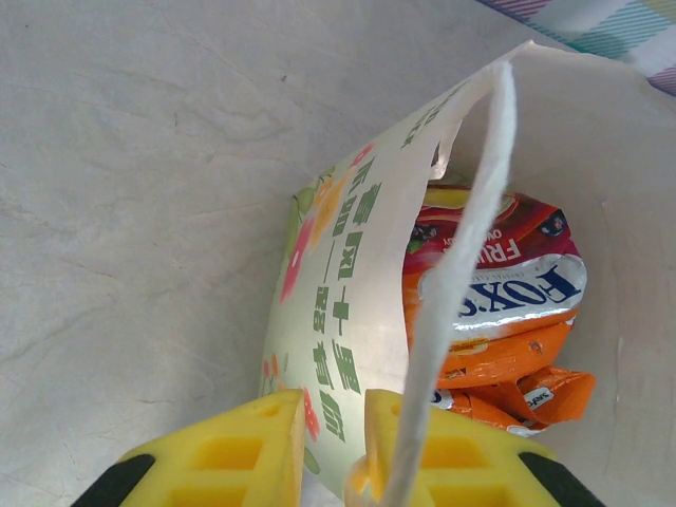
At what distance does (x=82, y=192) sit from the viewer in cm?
32.0

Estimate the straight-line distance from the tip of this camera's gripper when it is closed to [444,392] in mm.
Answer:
89

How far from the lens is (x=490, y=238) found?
8.50 inches

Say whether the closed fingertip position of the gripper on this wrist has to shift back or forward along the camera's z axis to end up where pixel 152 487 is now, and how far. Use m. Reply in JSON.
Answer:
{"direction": "back", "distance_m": 0.037}

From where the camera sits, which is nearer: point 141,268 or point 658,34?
point 141,268

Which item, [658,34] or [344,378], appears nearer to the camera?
[344,378]

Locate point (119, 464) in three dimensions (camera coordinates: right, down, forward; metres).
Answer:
(-0.031, 0.031, 0.060)

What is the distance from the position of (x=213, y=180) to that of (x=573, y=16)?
54.2 centimetres

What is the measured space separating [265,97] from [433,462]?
1.241 ft

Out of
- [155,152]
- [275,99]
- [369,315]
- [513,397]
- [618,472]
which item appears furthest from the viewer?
[275,99]

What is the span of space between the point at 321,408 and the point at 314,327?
0.033m

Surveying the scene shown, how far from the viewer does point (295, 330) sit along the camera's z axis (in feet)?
0.675

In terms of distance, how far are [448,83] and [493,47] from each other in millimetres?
104

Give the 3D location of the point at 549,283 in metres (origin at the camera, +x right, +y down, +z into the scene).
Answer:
(0.105, 0.014, 0.200)

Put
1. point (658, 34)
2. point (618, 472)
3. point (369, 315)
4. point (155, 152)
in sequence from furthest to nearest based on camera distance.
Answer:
point (658, 34) > point (155, 152) > point (618, 472) > point (369, 315)

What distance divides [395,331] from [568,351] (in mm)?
172

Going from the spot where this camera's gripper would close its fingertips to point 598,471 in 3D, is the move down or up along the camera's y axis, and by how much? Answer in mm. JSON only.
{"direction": "down", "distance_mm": 77}

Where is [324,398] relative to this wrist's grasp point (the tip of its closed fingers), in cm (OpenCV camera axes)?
(-0.4, 2.3, 7.6)

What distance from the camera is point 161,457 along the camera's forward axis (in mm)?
62

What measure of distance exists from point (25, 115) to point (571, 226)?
0.392m

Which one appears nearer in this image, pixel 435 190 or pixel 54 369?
pixel 435 190

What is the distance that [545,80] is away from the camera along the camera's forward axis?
7.03 inches

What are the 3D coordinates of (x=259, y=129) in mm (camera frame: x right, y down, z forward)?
(-68, -117, 385)

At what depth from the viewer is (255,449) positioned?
6.9cm

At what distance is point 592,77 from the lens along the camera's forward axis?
0.568 feet

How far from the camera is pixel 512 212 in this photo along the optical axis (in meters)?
0.223

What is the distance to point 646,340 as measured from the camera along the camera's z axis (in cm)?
21.3
